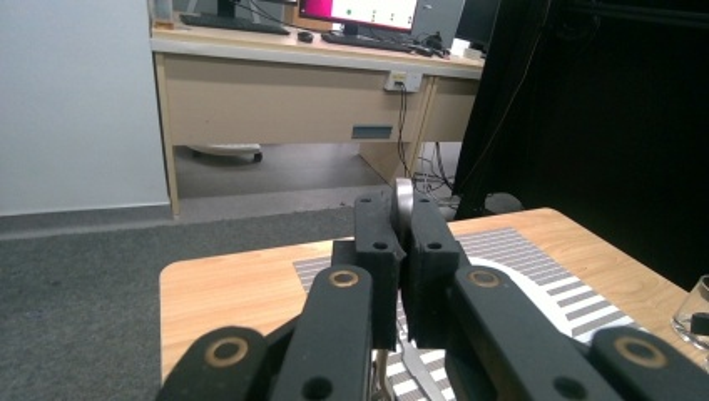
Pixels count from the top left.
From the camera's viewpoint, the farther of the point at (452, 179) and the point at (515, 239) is the point at (452, 179).
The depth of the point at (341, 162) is 2.26 m.
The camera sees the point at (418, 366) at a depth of 0.40 m.
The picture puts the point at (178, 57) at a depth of 1.24 m.
